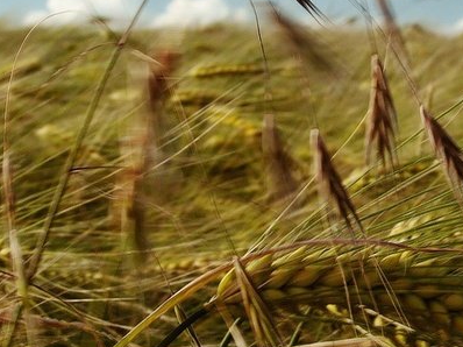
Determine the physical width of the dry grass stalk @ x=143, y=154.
1.2 cm.
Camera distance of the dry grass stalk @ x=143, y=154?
52.4 cm.
